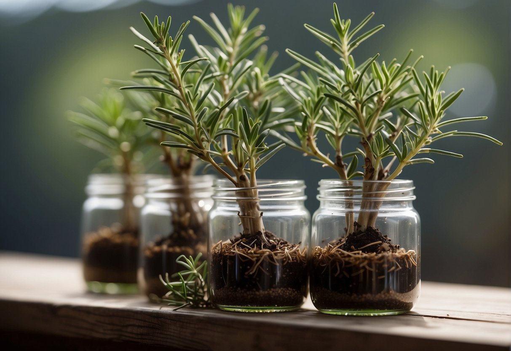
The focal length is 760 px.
How wide does the fallen rosemary sprig on table located at (x=187, y=284) measure?
(a) 3.5cm
(b) 6.4cm
Answer:
a
What is the real-world size of the jar rim located at (x=371, y=194) at its longest?
(a) 11.6cm
(b) 6.3cm
(c) 39.8cm
(d) 21.5cm
Answer:
b
the glass jar located at (x=365, y=248) broader than 3cm
(a) Yes
(b) No
Answer:
a
Can I get the width of the rosemary sprig located at (x=219, y=101)?
(a) 9.2cm
(b) 17.8cm
Answer:
a
Give me the range from the camera to the glass jar located at (x=365, y=248).
(a) 48.1cm
(b) 85.9cm
Answer:
a
What is the length of the rosemary sprig located at (x=219, y=101) at its widest or tallest, whichever is longer?
(a) 6.9cm
(b) 15.1cm
Answer:
b
Please report the distance between the lens and the jar rim located at (x=371, y=194).
(a) 92.7cm
(b) 173.6cm
(c) 49.5cm
Answer:
c
